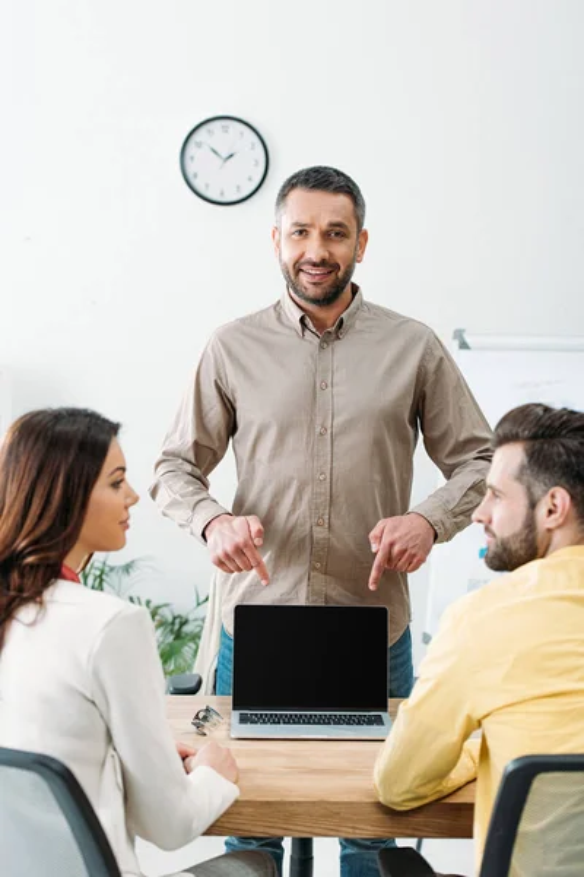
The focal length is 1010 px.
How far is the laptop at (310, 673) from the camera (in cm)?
191.6
